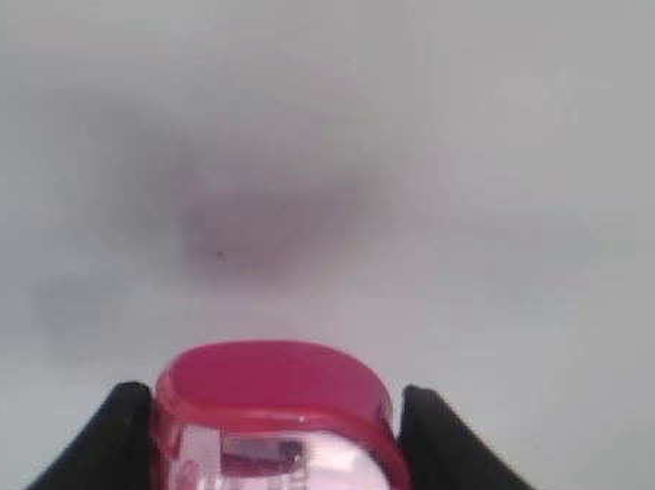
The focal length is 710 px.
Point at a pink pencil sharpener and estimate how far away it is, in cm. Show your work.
Position in the image: (278, 457)
Opposite edges: (155, 458), (403, 458)
Span in pixels = 403 - 155 = 248 px
Real span: about 3.5 cm
Distance = focal length * real span / span in pixels = 710 * 3.5 / 248 = 10.0 cm
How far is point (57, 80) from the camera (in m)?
0.11
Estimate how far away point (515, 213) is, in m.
0.13
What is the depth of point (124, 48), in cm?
10.9
